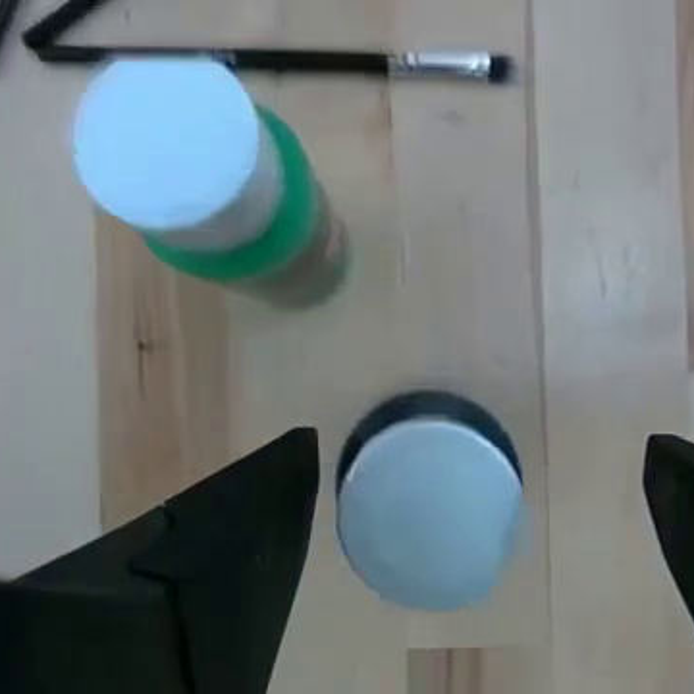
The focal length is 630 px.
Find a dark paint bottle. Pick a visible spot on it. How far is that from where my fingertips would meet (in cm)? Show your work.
Where the fingertips would meet: pixel (486, 456), depth ≈ 10.9 cm
Dark paint bottle: pixel (427, 496), depth ≈ 8.6 cm
Forward = object depth - fingertip depth = 8.6 - 10.9 = -2.3 cm
Right of the fingertips ≈ -1.0 cm
Down from the fingertips ≈ 0.2 cm
Straight-line distance = sqrt(forward^2 + right^2 + down^2) = sqrt((-2.3)^2 + (-1.0)^2 + 0.2^2) = 2.5 cm
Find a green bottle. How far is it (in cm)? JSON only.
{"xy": [201, 178], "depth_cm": 8.8}
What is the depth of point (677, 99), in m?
0.19
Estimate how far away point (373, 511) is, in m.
0.09
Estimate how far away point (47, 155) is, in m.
0.19
